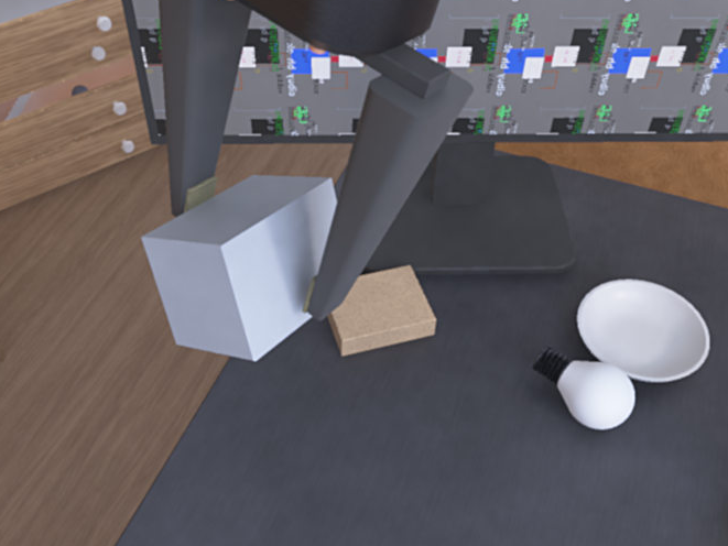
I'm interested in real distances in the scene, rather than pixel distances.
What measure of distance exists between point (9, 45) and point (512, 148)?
38.10 inches

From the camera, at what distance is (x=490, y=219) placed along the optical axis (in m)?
0.87

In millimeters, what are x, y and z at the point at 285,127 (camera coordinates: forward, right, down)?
(790, -73, -135)

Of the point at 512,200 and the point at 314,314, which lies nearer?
the point at 314,314

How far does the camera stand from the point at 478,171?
85.2 centimetres

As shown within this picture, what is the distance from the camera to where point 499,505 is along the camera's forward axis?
66.8cm

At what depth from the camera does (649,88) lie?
0.77 m

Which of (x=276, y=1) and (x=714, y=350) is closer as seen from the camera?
(x=276, y=1)

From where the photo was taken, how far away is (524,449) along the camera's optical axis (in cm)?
70.2

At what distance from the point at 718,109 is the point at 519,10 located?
0.745 ft

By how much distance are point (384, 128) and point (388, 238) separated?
602 millimetres

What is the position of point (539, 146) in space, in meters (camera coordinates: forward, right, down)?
(1.380, 0.283, -0.204)

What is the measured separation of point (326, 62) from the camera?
0.74 metres

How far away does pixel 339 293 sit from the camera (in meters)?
0.31

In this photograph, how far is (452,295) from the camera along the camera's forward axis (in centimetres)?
81.4

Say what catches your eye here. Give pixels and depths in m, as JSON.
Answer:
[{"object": "bowl", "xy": [643, 330], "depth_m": 0.785}, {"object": "monitor", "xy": [530, 80], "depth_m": 0.762}, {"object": "bulb", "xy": [588, 389], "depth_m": 0.686}, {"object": "box", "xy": [382, 312], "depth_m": 0.768}]

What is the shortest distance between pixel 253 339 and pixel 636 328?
563mm

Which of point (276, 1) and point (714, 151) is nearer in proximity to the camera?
point (276, 1)
